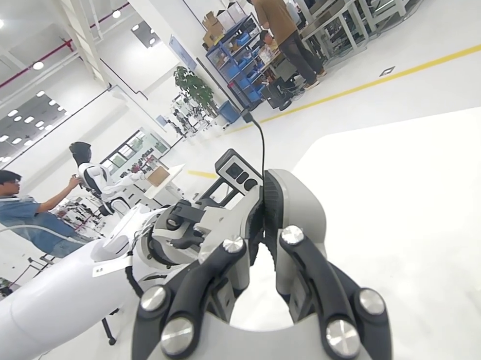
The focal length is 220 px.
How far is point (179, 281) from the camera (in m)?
0.08
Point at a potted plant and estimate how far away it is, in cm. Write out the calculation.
Pixel: (192, 87)
Opposite edges: (174, 72), (216, 106)
Apparent size = √((216 − 174)² + (106 − 72)²) = 54 px
Physical size ≈ 120.0 cm
Distance = focal length × physical size / apparent size = 220 × 120.0 / 54 = 488.9 cm
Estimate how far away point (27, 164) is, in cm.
503.7
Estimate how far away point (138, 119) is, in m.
6.02
